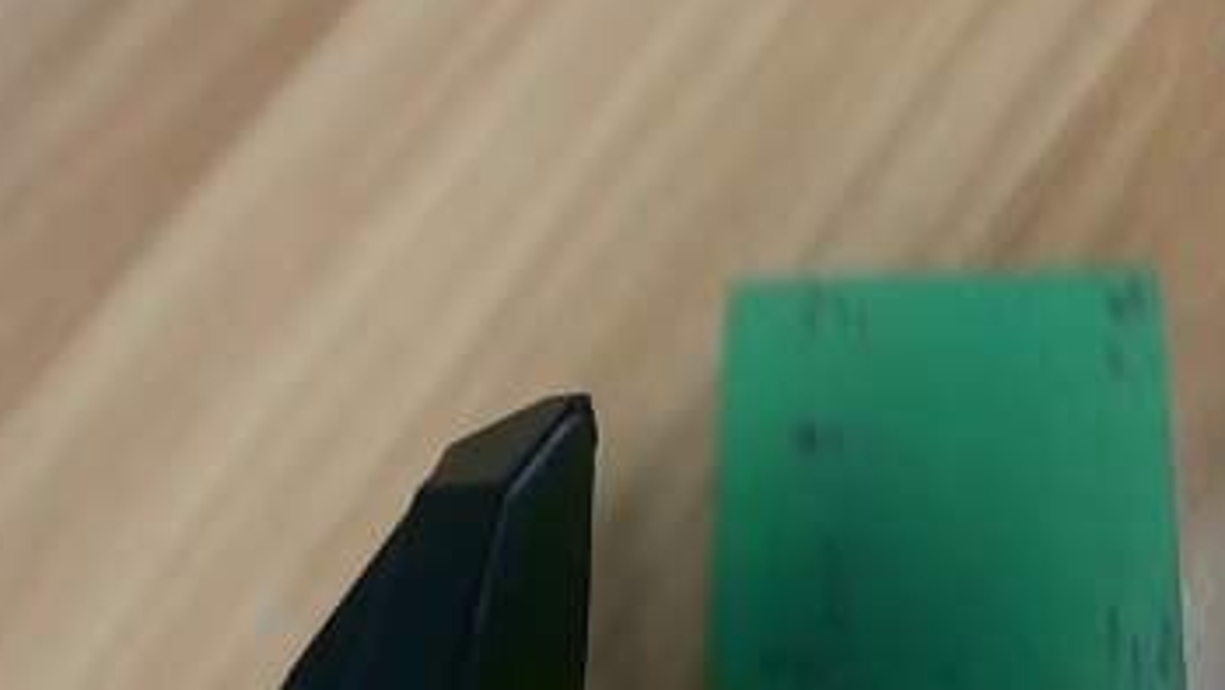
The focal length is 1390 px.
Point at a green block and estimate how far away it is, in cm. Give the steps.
Pixel: (946, 492)
Edges: (714, 515), (1179, 498)
Size in pixels = sqrt((1179 - 714)^2 + (515 - 498)^2) = 465 px
True size ≈ 4.1 cm
Distance = focal length * true size / size in pixels = 1390 * 4.1 / 465 = 12.3 cm
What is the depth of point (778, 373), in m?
0.129
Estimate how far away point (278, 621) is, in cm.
16.8
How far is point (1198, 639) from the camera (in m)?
0.151
